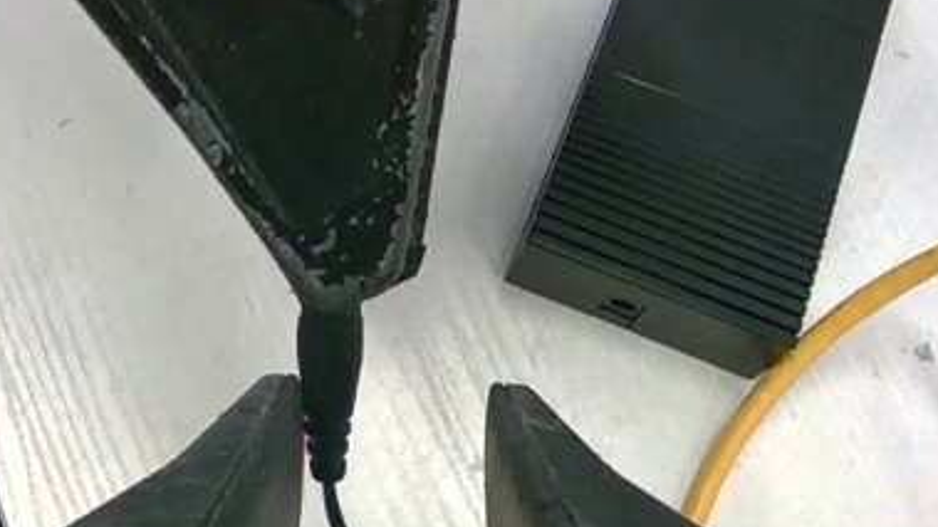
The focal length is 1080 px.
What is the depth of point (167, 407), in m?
0.252
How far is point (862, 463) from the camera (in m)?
0.260
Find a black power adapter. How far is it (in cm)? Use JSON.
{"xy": [681, 214], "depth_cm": 24.8}
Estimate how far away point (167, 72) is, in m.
0.122
